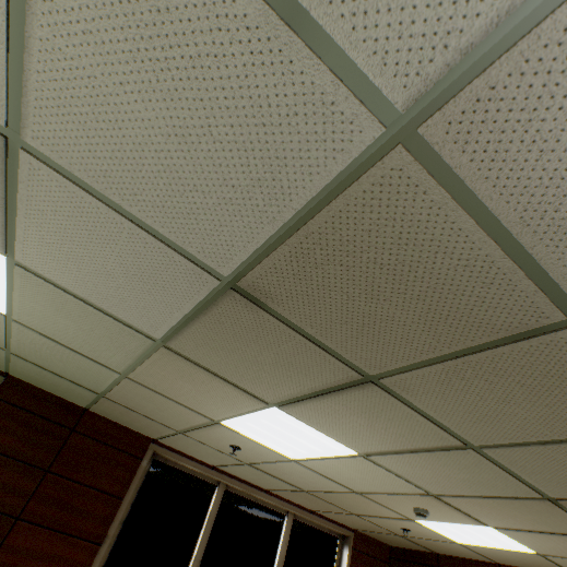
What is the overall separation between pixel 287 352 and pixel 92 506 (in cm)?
389

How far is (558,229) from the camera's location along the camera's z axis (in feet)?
3.52

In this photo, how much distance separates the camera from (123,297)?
204 centimetres

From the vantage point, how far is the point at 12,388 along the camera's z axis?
4119 mm

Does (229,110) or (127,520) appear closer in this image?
(229,110)

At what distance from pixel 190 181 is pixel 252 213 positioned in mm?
251

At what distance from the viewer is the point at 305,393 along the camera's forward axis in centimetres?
237

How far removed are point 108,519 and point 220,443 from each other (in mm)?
1765

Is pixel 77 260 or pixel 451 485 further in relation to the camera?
pixel 451 485

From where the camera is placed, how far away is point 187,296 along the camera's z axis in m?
1.86

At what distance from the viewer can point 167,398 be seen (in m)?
3.24

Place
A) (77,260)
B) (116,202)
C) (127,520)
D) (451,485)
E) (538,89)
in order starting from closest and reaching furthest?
1. (538,89)
2. (116,202)
3. (77,260)
4. (451,485)
5. (127,520)

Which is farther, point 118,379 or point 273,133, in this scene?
point 118,379

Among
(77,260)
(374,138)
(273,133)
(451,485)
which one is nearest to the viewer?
(374,138)

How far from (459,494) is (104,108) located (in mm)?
3847

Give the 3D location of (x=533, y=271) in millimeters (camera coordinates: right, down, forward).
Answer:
(853, -37, 1214)

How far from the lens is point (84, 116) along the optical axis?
1.21m

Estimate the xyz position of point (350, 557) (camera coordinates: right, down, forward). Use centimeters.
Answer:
(115, 474, 575)

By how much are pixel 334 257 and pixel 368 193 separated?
0.31m

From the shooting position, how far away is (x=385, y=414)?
2289 mm

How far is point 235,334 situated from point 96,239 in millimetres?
873

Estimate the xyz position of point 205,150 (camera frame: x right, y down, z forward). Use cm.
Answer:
(-26, -44, 118)

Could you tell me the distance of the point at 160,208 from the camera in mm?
1433
